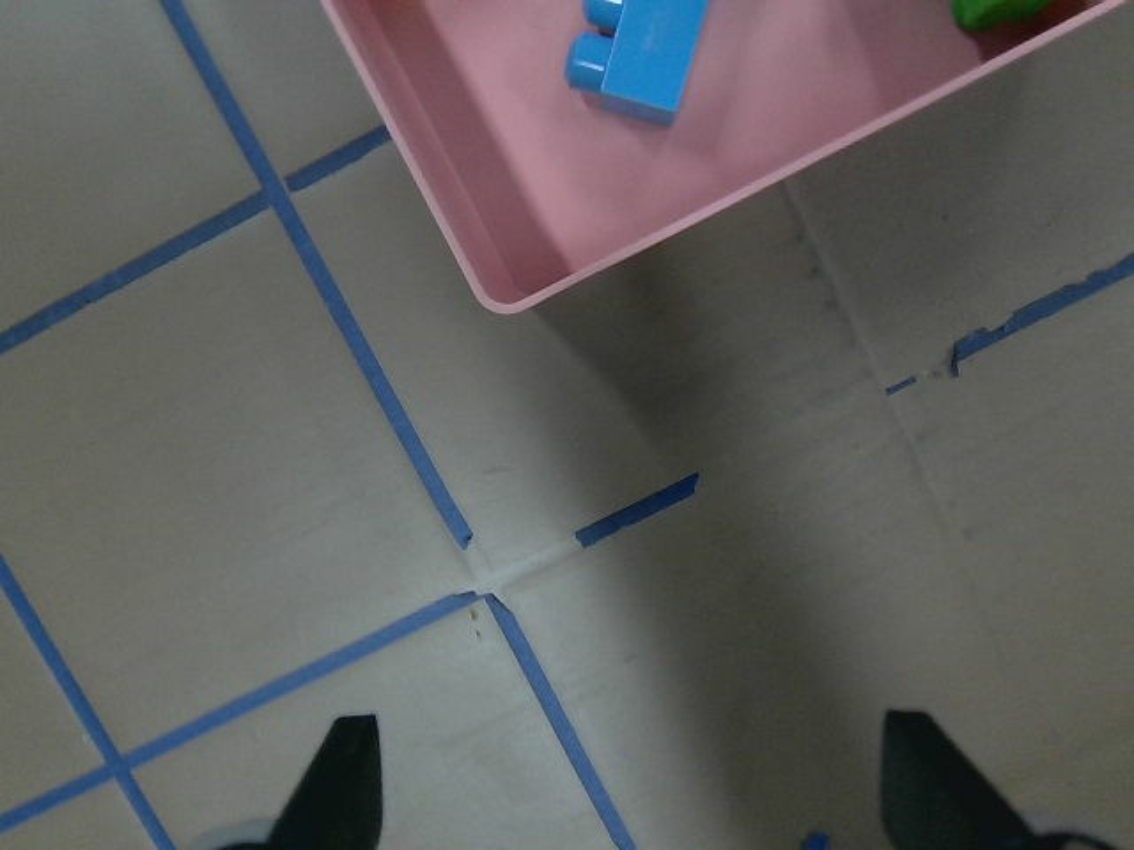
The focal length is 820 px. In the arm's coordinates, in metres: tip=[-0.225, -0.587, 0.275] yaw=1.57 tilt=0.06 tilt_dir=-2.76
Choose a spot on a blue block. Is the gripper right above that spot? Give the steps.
Blue block: pixel (635, 62)
Going straight down, the gripper lands at: (610, 502)
Offset right in the image ≈ 0.014 m
Offset up in the image ≈ 0.214 m
Image right, in the arm's axes = (cos(yaw), sin(yaw)) = (cos(1.57), sin(1.57)) = (0.001, 1.000)
Image up, in the arm's axes = (-sin(yaw), cos(yaw)) = (-1.000, 0.001)
Move = offset right * image right + offset up * image up = 0.014 * (0.001, 1.000) + 0.214 * (-1.000, 0.001) = (-0.214, 0.014) m
Goal = tip + move = (-0.225, -0.587) + (-0.214, 0.014) = (-0.439, -0.573) m
Length of the move = sqrt((-0.214)^2 + 0.014^2) = 0.214 m
Lined up (within 0.02 m)? 0.214 >= 0.02, so no
